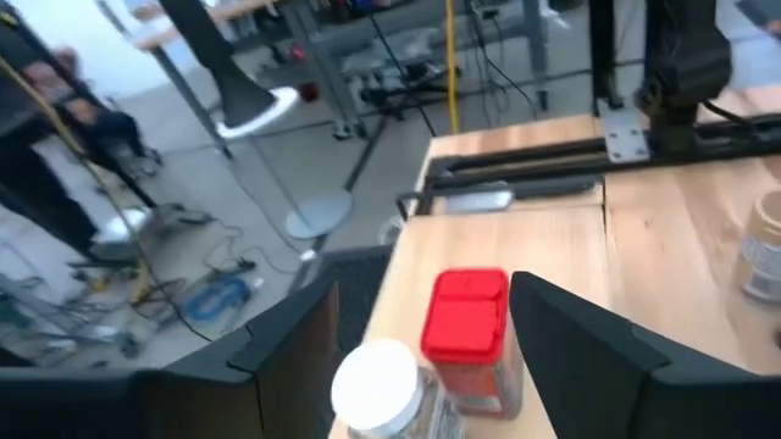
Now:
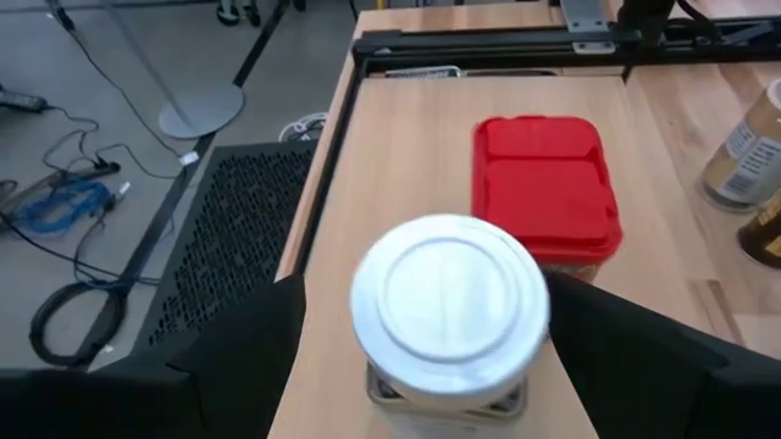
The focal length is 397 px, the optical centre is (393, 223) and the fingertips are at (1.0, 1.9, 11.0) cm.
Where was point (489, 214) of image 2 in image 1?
[429, 332]
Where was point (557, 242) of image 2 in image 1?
[462, 352]
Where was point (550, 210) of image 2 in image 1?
[462, 332]
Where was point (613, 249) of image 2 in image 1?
[498, 357]
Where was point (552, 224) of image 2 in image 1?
[461, 341]
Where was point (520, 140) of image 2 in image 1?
[457, 286]
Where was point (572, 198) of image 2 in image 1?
[476, 324]
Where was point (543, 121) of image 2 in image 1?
[475, 273]
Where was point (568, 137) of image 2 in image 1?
[485, 284]
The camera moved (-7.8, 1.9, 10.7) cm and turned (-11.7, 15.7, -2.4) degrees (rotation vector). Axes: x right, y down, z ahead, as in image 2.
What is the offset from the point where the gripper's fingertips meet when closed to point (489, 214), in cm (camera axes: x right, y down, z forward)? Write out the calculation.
In image 1: (429, 332)
Lens distortion: small
With the camera's turn undone = (429, 332) rotated by (11.7, -15.7, 2.4) degrees = (317, 248)
Shift in x = 317 - 489 = -172 px
Pixels from centre = 317 - 393 = -76 px
Depth = (focal length * move right - pixels from centre * move ahead) / shift = (397 * (-7.8) - (-76) * 10.7) / (-172) = (-3096.6 - (-813.2)) / (-172) = -2283.4 / (-172) = 13.3 cm
Right of the camera = (x - centre x) * depth / focal length = (489 - 393) * 13.3 / 397 = 3.2 cm
Down from the camera = (y - centre y) * depth / focal length = (214 - 223) * 13.3 / 397 = -0.3 cm
From the fingertips = (right, down, depth) - fingertips = (3.2, -0.3, 13.3) - (1.0, 1.9, 11.0) = (2.2, -2.2, 2.3) cm
Would the fingertips close on that exact spot? no
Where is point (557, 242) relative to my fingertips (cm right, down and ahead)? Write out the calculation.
In image 1: (462, 352)
Lens distortion: small
With the camera's turn undone = (462, 352) rotated by (11.7, -15.7, 2.4) degrees = (348, 266)
Shift in x = 348 - 557 = -209 px
Pixels from centre = 348 - 393 = -45 px
Depth = (focal length * move right - pixels from centre * move ahead) / shift = (397 * (-7.8) - (-45) * 10.7) / (-209) = (-3096.6 - (-481.5)) / (-209) = -2615.1 / (-209) = 12.5 cm
Right of the camera = (x - centre x) * depth / focal length = (557 - 393) * 12.5 / 397 = 5.2 cm
Down from the camera = (y - centre y) * depth / focal length = (242 - 223) * 12.5 / 397 = 0.6 cm
From the fingertips = (right, down, depth) - fingertips = (5.2, 0.6, 12.5) - (1.0, 1.9, 11.0) = (4.2, -1.3, 1.5) cm
Would the fingertips close on that exact spot? no
